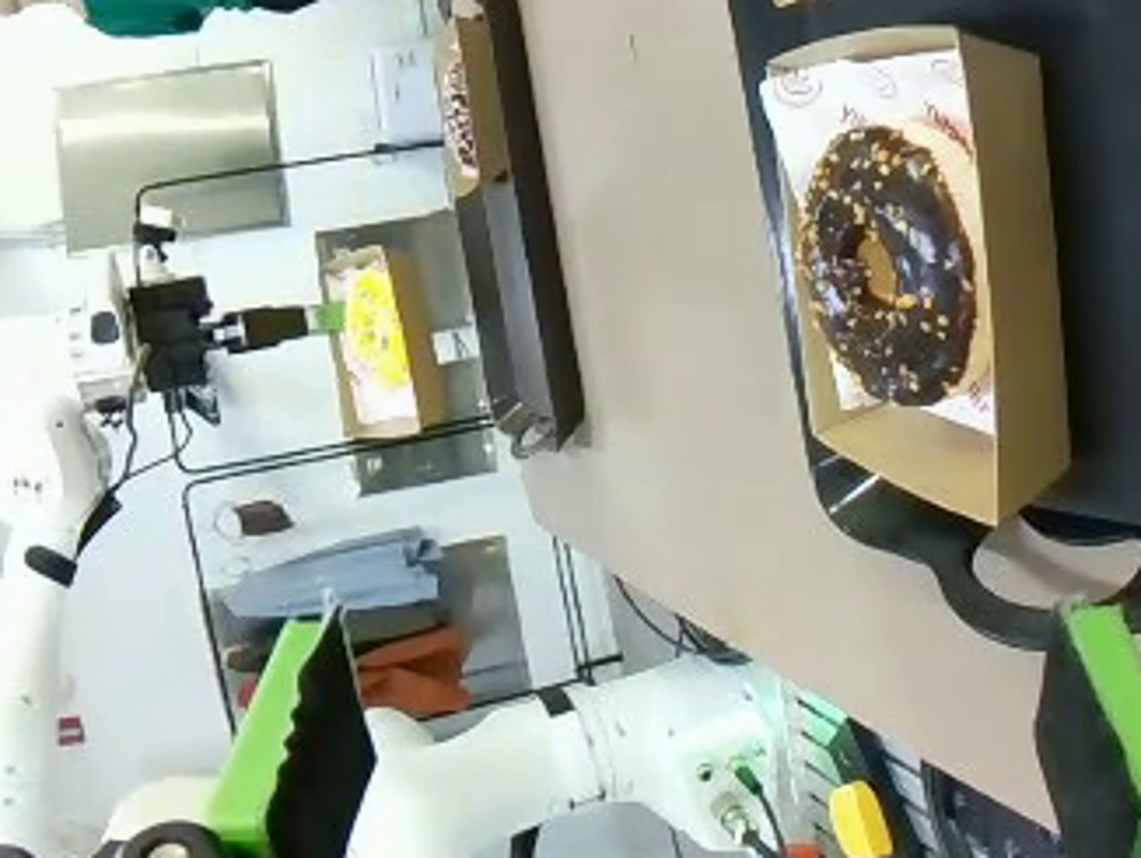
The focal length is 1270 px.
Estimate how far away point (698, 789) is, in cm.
106.5
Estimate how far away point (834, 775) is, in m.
0.933
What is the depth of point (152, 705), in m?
3.998
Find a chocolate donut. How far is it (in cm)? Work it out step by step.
Position in the image: (873, 208)
Edges: (851, 130), (925, 403)
Span in the image = sqrt((925 - 851)^2 + (403 - 130)^2) = 283 px
Actual span ≈ 8.9 cm
Depth = focal length * actual span / span in the image = 1270 * 8.9 / 283 = 39.9 cm
